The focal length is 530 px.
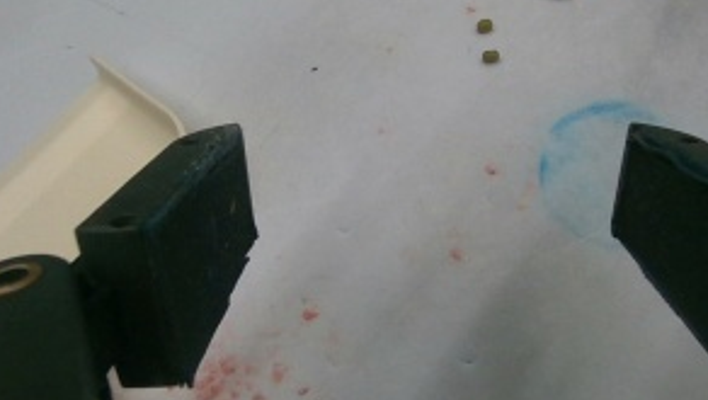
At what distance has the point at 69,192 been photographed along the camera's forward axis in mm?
211

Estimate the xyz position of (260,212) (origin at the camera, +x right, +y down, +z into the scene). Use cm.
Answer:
(-3.1, 0.4, 18.0)

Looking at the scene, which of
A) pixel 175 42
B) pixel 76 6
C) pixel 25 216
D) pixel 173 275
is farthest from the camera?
pixel 76 6

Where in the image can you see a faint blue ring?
(585,161)

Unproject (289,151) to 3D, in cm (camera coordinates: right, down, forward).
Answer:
(-2.2, -1.7, 18.9)

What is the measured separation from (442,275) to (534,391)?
0.039m

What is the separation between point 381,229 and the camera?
0.162 meters

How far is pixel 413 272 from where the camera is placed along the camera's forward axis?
0.152 meters

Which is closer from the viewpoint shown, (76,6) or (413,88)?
(413,88)

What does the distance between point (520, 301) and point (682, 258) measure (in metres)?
0.056

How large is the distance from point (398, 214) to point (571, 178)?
5.3 centimetres

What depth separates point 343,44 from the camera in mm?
207

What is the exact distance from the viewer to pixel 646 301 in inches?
5.00

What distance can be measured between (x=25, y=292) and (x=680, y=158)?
0.102 meters

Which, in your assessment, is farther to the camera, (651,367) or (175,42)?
(175,42)

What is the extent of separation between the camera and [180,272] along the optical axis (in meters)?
0.083

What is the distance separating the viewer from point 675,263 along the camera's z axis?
0.287 feet

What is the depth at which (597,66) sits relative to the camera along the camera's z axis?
0.539ft
